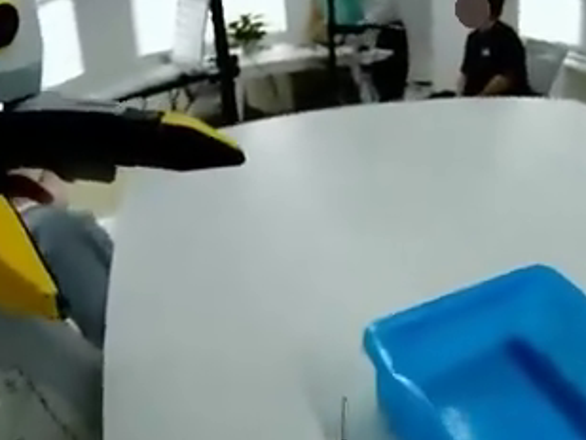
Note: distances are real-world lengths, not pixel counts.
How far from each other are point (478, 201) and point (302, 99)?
8.076ft

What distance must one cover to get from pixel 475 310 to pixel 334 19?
5.910 feet

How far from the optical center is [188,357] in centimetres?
23.8

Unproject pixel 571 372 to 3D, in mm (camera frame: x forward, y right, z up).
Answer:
(169, 152, -79)

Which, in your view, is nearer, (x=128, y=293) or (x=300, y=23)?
(x=128, y=293)

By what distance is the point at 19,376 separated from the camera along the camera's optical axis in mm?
184

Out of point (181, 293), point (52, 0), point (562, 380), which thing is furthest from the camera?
point (52, 0)

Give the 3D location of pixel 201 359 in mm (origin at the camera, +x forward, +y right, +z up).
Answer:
(235, -58, -85)

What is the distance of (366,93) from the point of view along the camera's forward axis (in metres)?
2.213

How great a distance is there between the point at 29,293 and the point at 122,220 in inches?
14.65

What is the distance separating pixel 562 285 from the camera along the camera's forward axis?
17.7 centimetres

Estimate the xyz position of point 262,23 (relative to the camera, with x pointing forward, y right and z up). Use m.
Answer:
(2.933, -0.272, 1.578)

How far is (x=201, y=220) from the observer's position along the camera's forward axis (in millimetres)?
402

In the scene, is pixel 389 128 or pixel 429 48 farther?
pixel 429 48

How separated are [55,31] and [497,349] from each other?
449.0 centimetres

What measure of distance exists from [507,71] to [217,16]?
1386 mm

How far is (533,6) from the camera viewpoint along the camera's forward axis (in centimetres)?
386.2

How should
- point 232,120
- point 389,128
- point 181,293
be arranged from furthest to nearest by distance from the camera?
point 232,120 > point 389,128 > point 181,293

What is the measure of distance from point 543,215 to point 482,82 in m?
1.639

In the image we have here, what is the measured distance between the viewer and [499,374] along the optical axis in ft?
0.623

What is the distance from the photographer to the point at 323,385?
207mm

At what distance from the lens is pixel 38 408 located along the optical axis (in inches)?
7.17
